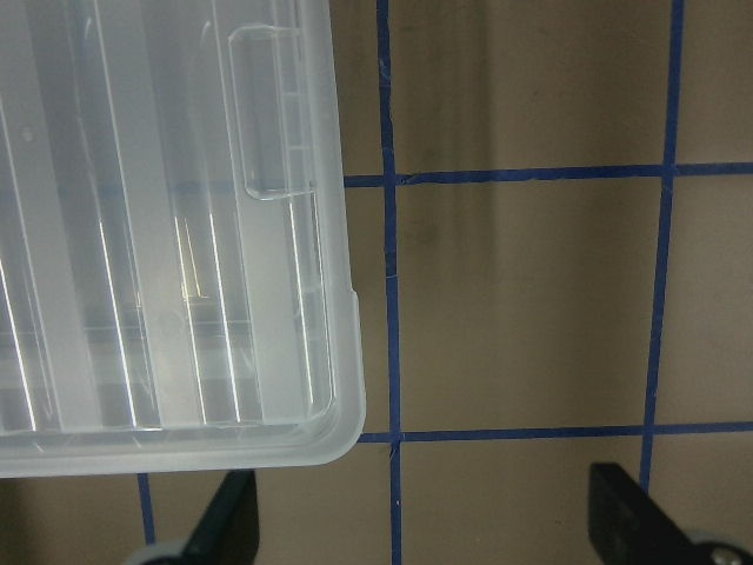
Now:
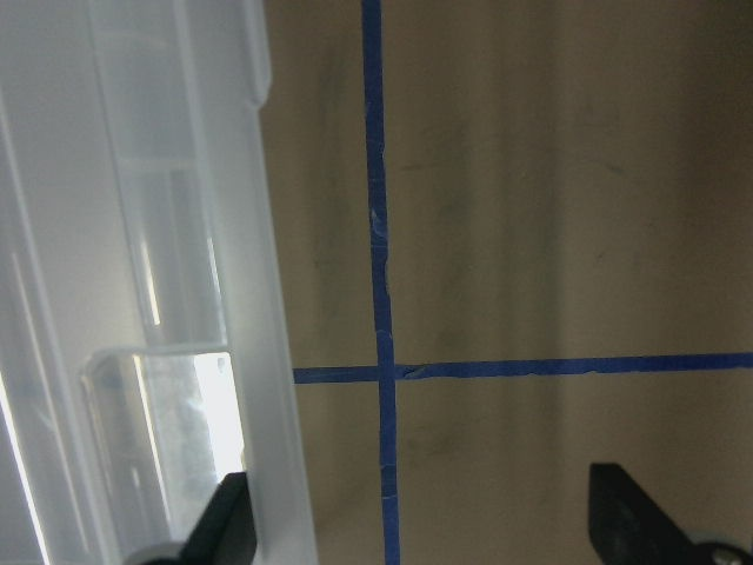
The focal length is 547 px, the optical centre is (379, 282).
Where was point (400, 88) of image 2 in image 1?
out of view
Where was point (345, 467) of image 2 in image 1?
[359, 253]
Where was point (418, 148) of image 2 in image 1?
[411, 15]
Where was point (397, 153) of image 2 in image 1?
[397, 19]
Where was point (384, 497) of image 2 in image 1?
[387, 276]
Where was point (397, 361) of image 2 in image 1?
[397, 171]
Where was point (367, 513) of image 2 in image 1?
[375, 290]
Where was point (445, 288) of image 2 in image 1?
[430, 116]
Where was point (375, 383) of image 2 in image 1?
[382, 187]
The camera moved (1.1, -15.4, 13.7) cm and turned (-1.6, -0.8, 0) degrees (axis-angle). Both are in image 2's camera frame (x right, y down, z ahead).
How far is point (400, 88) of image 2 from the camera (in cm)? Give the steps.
In image 1: out of view, so can't triangulate
Depth ≈ 29.0 cm
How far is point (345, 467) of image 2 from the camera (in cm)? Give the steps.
In image 1: (359, 253)
Lens distortion: small
Corrected for the turn = (359, 253) rotated by (1.6, 0.8, 0) degrees = (367, 238)
Shift in y = 238 − 467 = -229 px
Pixels from centre = 238 − 282 = -44 px
Depth = (focal length × move down − pixels from centre × move ahead) / shift = (547 × (-15.4) − (-44) × 13.7) / (-229) = (-8423.8 − (-602.8)) / (-229) = -7821 / (-229) = 34.2 cm
